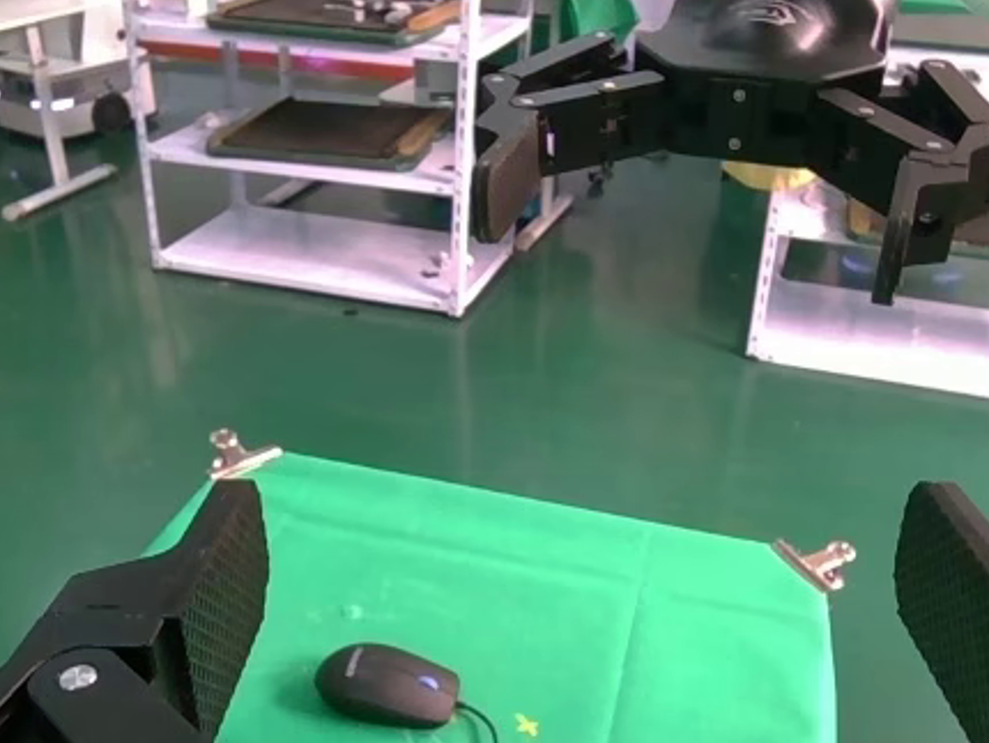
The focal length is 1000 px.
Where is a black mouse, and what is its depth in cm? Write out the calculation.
Location: (385, 686)
Endpoints: (377, 724), (395, 650)
Size in pixels = sqrt((395 - 377)**2 + (724 - 650)**2) = 76 px
Real size ~ 5.1 cm
Distance = focal length * real size / size in pixels = 1000 * 5.1 / 76 = 67.1 cm
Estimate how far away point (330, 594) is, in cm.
79.4
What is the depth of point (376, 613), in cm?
77.9
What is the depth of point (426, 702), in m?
0.683
